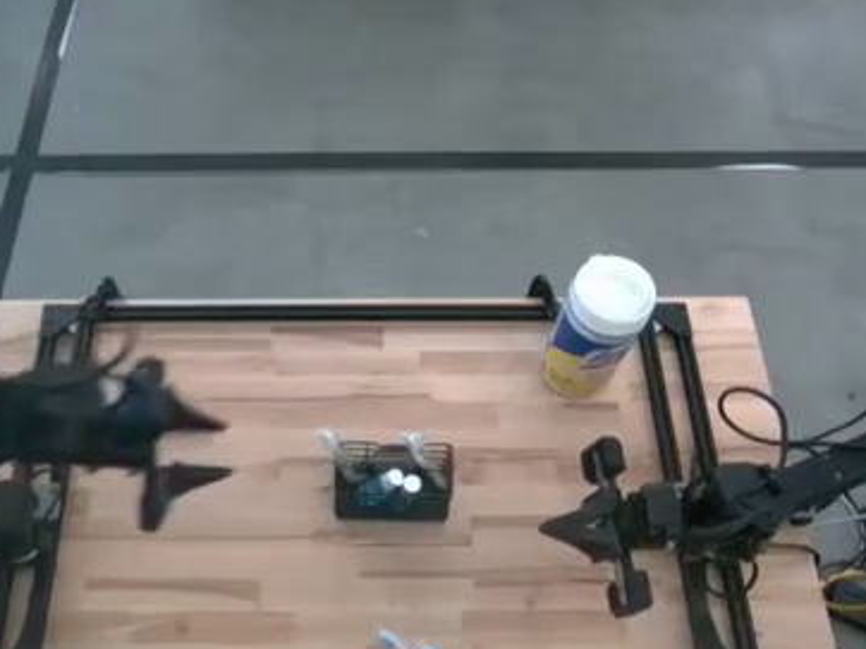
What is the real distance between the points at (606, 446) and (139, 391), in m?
0.494
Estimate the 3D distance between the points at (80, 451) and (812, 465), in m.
0.775
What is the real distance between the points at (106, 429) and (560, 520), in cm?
48.0
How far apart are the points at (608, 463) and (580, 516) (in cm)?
6.6
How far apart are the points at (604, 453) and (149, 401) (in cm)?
48.1
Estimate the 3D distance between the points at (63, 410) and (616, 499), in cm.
56.6
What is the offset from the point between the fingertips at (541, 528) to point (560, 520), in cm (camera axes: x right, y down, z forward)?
2.0, -0.8, -0.3
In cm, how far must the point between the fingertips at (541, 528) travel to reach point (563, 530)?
2.2
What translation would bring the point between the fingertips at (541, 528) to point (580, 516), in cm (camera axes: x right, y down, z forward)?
4.1, -1.3, -0.2
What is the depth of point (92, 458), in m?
0.755
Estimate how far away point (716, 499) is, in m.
0.768
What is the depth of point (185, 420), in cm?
83.0
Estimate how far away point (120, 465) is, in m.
0.773
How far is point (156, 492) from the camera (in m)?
0.738
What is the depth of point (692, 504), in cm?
82.5
